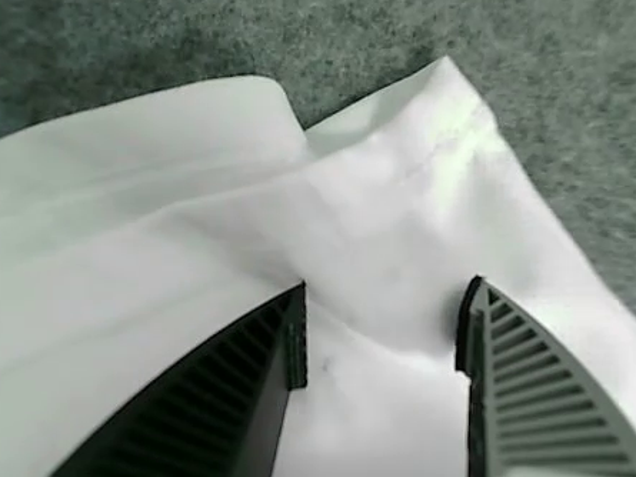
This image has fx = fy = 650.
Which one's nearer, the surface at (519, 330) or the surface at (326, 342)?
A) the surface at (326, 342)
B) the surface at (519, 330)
B) the surface at (519, 330)
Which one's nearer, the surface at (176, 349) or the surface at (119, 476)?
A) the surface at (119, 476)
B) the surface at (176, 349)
A) the surface at (119, 476)
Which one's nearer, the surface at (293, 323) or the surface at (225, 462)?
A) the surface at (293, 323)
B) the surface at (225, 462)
B) the surface at (225, 462)
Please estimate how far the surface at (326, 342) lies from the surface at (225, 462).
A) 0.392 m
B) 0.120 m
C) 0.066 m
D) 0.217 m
C) 0.066 m
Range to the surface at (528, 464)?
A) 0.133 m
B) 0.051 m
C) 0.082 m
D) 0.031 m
C) 0.082 m
